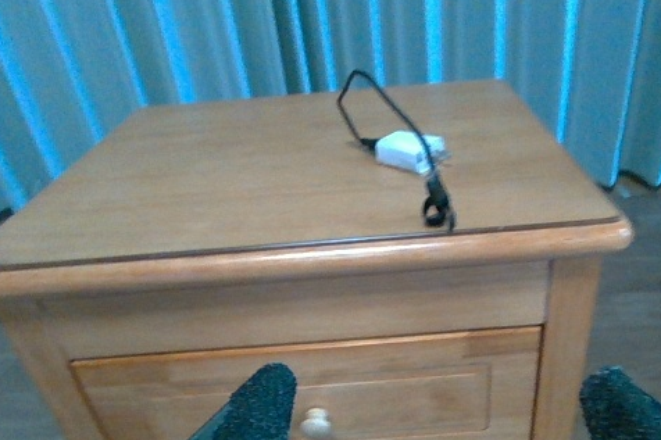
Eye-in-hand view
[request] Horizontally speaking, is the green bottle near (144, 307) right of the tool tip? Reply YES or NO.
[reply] No green bottle in view, so I can't say.
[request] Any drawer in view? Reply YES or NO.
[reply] YES
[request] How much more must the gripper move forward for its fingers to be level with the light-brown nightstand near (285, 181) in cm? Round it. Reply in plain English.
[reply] 36 cm along the approach axis.
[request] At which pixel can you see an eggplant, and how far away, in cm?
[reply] I can't spot any eggplant.
